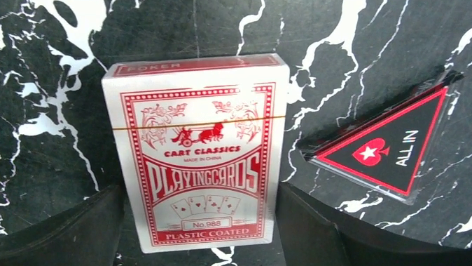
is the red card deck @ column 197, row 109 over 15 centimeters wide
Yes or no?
no
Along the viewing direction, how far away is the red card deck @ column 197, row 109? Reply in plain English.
Seen from the camera, the red card deck @ column 197, row 109 lies at a depth of 110 millimeters.
